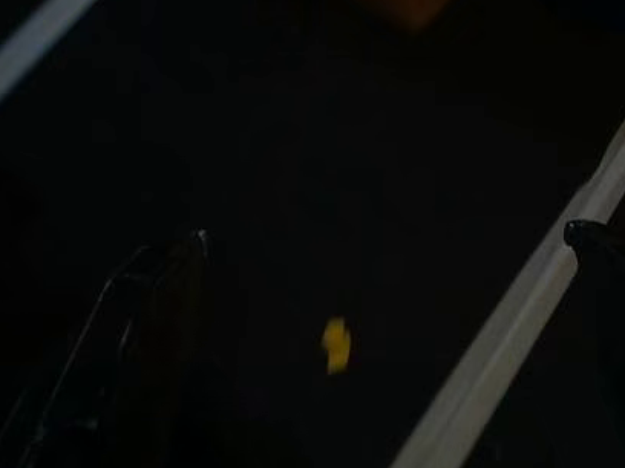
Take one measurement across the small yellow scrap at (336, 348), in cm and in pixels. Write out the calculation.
Real size ≈ 4.8 cm
Opposite edges: (336, 317), (336, 373)
Apparent size = 373 − 317 = 56 px
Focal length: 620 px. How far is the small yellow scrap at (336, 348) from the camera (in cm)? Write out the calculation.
Distance from the camera = focal length × real size / apparent size = 620 × 4.8 / 56 = 53.1 cm
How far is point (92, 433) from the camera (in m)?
0.07
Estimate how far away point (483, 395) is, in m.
0.55
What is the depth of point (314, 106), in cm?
59.3
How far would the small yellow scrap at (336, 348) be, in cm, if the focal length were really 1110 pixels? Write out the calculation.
Distance from the camera = focal length × real size / apparent size = 1110 × 4.8 / 56 = 95.1 cm
